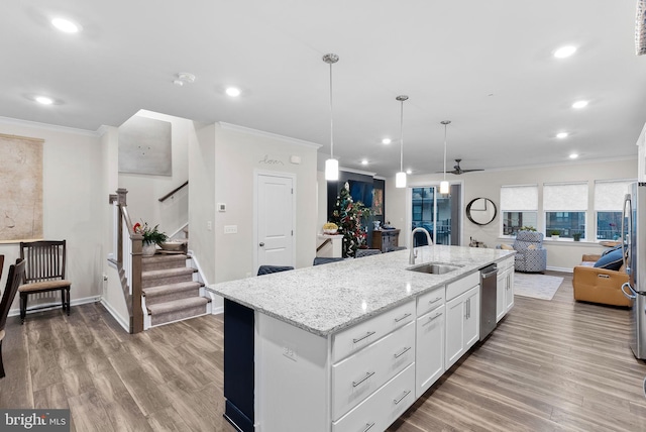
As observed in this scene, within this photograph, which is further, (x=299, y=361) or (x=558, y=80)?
(x=558, y=80)

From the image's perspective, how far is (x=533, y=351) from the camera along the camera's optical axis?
322 centimetres

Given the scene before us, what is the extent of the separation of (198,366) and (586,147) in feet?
24.1

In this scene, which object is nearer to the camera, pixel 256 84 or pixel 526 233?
pixel 256 84

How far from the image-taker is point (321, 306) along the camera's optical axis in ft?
5.97

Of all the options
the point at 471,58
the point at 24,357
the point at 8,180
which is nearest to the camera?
the point at 471,58

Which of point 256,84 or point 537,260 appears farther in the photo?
point 537,260

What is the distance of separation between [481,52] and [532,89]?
1104 mm

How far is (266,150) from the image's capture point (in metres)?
4.88

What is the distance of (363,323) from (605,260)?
518 centimetres

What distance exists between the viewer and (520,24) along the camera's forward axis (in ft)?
6.81

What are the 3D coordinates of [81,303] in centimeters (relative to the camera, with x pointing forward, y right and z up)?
(479, -369, -133)

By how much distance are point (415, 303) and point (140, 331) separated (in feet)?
10.7

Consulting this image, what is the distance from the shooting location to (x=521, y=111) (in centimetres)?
383

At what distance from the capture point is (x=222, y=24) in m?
2.09

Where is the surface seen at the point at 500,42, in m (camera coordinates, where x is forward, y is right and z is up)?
(2.30, 1.30, 1.27)

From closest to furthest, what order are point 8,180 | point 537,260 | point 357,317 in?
point 357,317, point 8,180, point 537,260

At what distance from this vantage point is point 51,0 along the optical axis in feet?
6.09

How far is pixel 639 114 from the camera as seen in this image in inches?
154

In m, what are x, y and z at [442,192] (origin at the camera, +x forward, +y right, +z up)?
(4.43, 1.69, 0.33)

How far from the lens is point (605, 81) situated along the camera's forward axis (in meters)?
2.94

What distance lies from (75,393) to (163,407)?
80 centimetres

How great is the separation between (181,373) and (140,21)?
2.75 metres
